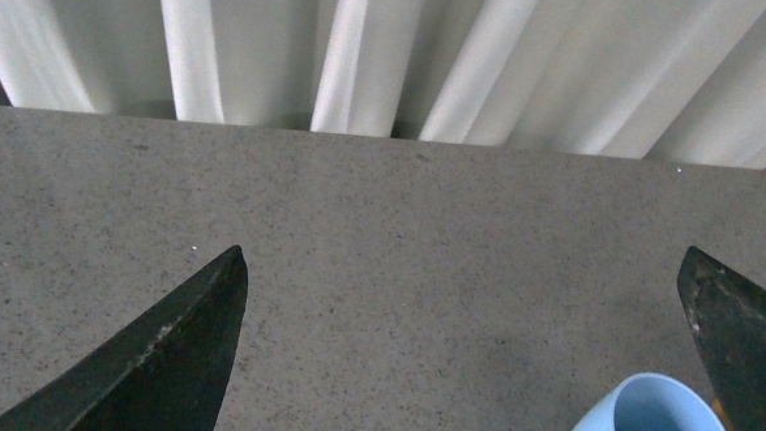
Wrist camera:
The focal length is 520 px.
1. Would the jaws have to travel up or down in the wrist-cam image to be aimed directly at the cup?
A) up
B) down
B) down
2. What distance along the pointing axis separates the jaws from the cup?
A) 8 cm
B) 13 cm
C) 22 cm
B) 13 cm
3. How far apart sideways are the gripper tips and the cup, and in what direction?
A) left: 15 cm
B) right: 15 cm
B) right: 15 cm
